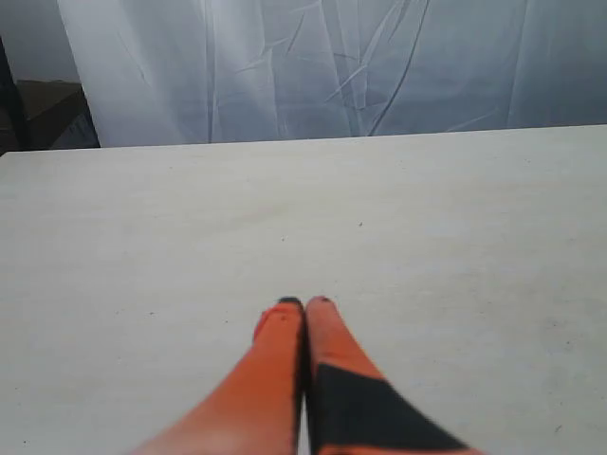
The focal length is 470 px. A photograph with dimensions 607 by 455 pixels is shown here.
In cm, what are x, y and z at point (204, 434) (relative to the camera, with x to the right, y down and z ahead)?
(-1.3, 3.0, 6.1)

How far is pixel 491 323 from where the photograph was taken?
365 mm

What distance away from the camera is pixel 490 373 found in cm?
32.7

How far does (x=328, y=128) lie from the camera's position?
818 mm

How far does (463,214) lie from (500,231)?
0.043 metres

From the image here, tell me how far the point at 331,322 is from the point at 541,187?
51.6 cm

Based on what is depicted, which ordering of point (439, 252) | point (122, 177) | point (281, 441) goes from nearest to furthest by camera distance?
point (281, 441) < point (439, 252) < point (122, 177)

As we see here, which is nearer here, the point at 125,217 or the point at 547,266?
the point at 547,266

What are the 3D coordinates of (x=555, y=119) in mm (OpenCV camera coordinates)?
(435, -149, 811)

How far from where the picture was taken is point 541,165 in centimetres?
58.6

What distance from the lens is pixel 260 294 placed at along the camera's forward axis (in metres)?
0.405

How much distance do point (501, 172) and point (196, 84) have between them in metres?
0.488

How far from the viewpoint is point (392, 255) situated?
1.456 ft

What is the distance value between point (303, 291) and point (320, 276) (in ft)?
0.084

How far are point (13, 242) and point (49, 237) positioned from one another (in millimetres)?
36

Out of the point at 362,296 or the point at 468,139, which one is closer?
the point at 362,296

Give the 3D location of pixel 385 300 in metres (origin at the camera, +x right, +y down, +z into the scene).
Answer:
(0.070, 0.079, 0.393)

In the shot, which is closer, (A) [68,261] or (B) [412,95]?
(A) [68,261]

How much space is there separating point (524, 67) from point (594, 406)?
613 millimetres

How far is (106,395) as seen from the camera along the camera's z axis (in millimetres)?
325

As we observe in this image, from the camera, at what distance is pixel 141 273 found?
1.438 ft

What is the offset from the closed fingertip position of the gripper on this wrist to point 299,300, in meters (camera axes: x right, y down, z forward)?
(-0.004, 0.047, 0.273)

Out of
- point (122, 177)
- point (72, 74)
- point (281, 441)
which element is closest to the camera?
point (281, 441)

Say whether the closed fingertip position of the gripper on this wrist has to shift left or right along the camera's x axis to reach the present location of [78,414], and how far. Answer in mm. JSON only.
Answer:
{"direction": "left", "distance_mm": 150}

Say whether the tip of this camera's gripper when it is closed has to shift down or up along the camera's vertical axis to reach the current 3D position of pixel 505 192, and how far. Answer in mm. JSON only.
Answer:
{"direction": "up", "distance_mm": 47}

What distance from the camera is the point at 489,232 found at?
1.535ft

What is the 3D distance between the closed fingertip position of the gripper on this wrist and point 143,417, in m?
0.242
